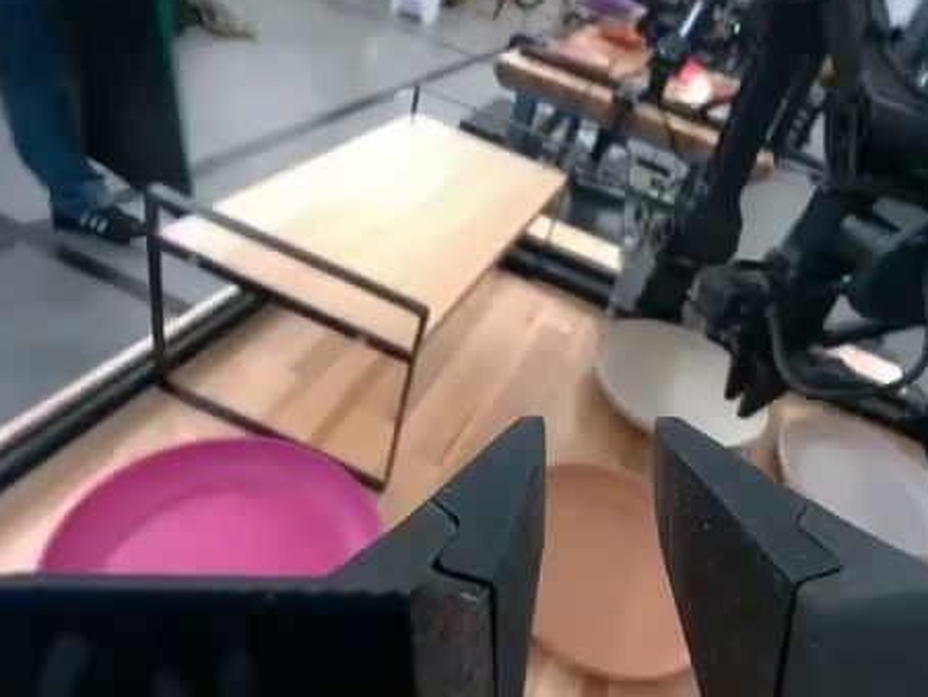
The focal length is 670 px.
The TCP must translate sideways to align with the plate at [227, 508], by 23 cm left.
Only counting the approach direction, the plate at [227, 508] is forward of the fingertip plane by 29 cm.
